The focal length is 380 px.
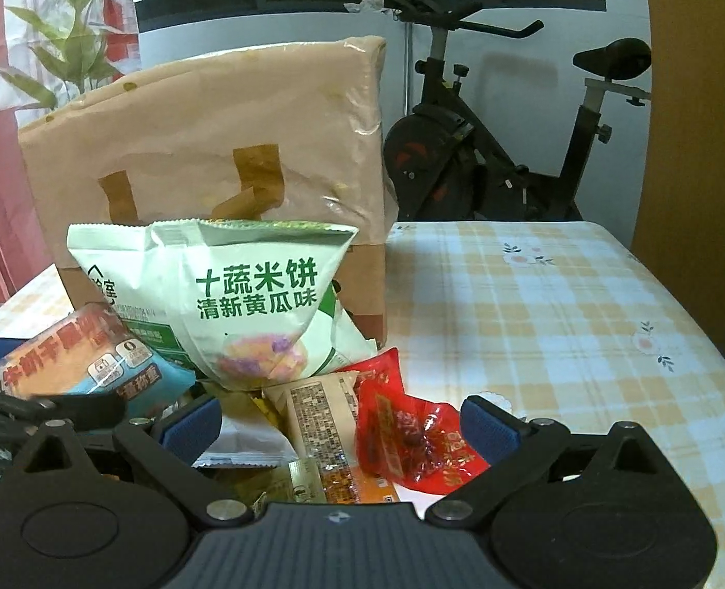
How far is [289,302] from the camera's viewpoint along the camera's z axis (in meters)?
0.158

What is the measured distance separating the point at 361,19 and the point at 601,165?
3.568 ft

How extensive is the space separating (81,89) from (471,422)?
0.874m

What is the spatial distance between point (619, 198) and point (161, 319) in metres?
1.317

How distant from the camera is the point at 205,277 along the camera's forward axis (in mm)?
154

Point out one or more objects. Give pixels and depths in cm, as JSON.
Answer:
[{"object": "checked counter", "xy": [523, 299], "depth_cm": 33.3}, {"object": "red candy packet", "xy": [410, 438], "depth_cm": 20.1}]

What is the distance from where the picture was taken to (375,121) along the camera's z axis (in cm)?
20.1

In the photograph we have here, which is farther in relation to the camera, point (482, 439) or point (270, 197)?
point (270, 197)

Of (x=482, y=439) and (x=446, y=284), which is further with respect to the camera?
(x=446, y=284)

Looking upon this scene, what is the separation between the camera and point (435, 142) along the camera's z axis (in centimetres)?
126.0

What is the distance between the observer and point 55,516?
0.128 ft

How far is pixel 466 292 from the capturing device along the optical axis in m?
0.350

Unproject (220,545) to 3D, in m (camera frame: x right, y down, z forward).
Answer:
(-0.020, 0.036, 0.044)

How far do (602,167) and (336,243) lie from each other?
4.094 ft

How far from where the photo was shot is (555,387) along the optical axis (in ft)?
0.779

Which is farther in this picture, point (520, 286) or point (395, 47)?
point (395, 47)

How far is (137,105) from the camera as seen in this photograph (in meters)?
0.190

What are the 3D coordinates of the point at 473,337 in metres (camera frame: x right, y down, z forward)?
(0.088, 0.034, 0.293)
